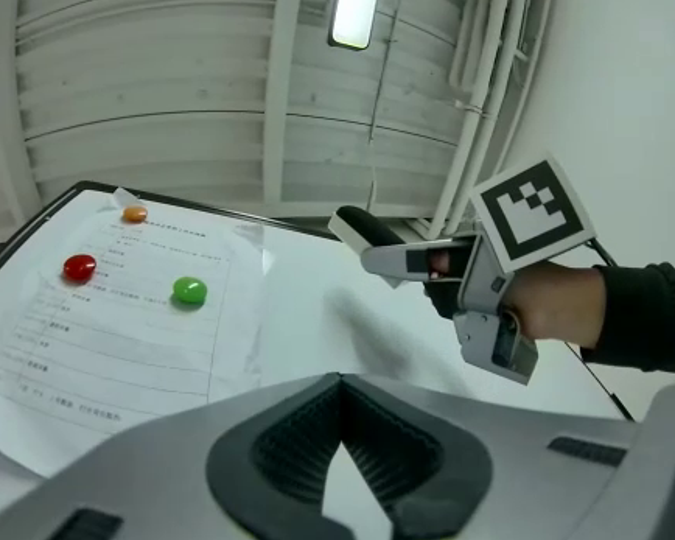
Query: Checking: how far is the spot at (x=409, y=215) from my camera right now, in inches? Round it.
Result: 68
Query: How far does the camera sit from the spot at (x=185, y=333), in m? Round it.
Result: 0.16
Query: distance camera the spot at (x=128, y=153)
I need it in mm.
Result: 1003
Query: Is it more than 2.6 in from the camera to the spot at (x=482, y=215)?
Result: yes
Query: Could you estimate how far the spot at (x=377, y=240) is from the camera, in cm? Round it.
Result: 24
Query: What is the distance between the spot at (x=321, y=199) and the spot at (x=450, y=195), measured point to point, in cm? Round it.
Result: 90
